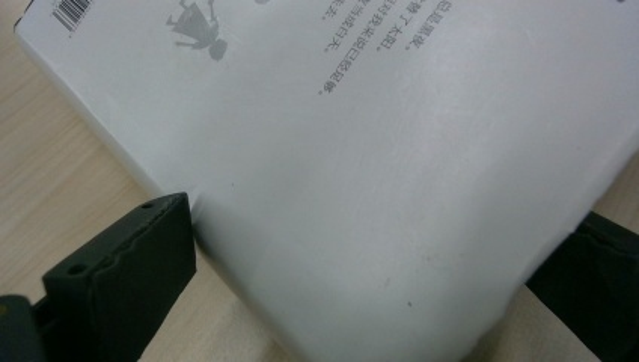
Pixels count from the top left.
* **the surface at 202,196 distance from viewpoint (cm):** 9
* **the cover at pixel 392,168 distance to camera (cm):** 7
* **camera range to the surface at 192,151 (cm):** 9
* **farther object (the surface at 380,285 | the surface at 296,106):** surface at 296,106
* **the surface at 306,136 camera depth (cm):** 9
* **the surface at 317,175 observed depth (cm):** 8
* **depth at the surface at 520,55 (cm):** 8
